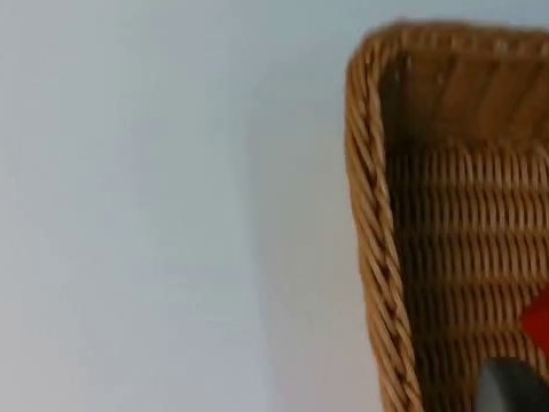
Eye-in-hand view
Operator: Find the depth of the basket located at (x=462, y=227). I need it in cm. Use a full sentence.
Robot: The camera's distance to the basket located at (x=462, y=227) comes out to 36.5 centimetres.
Operator: Give the depth of the point at (x=547, y=240) relative to the camera. I need it in cm. Use a full sentence.
Robot: The camera is separated from the point at (x=547, y=240) by 37.6 centimetres.
Operator: depth of the point at (x=434, y=247)
I need it in cm. Use a full sentence.
Robot: The estimated depth of the point at (x=434, y=247) from the camera is 35.8 centimetres.
Operator: The point at (x=175, y=261) vs the point at (x=360, y=16), which is nearer the lens? Use a full sentence.
Robot: The nearer to the camera, of the point at (x=175, y=261) and the point at (x=360, y=16), is the point at (x=175, y=261).
Operator: Are the camera and the point at (x=141, y=328) more than 10 centimetres apart? True or false?
Robot: true
Operator: How far away from the viewer does the point at (x=56, y=153) sit in cm? Use a full sentence.
Robot: The z-distance from the camera to the point at (x=56, y=153) is 32.7 centimetres.
Operator: Report the depth value at the point at (x=97, y=258). I need it in cm. Use a full sentence.
Robot: The point at (x=97, y=258) is at a depth of 32.2 centimetres.
